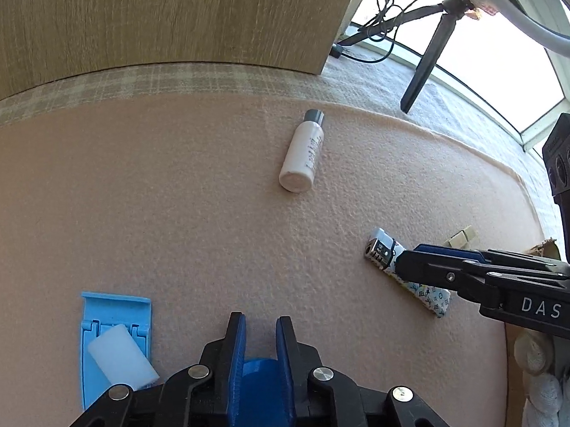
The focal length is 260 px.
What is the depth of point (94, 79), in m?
0.17
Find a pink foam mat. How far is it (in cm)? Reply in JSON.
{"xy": [174, 227], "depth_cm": 14.7}
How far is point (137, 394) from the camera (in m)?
0.07
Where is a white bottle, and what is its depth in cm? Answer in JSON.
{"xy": [302, 155], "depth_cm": 15.9}
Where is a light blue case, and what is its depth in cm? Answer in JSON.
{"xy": [93, 374], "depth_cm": 10.8}
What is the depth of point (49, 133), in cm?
14.4
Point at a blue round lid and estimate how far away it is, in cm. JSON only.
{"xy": [255, 405], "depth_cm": 10.4}
